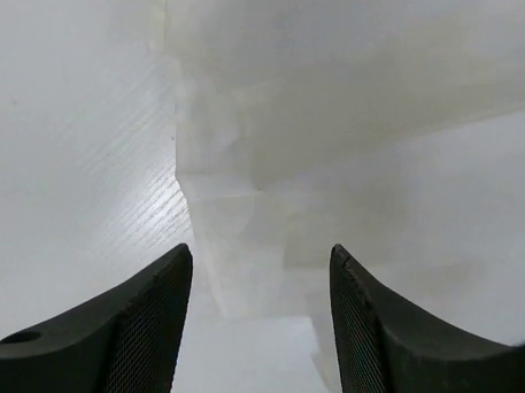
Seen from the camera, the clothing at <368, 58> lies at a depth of 220 millimetres.
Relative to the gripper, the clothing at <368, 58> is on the right.
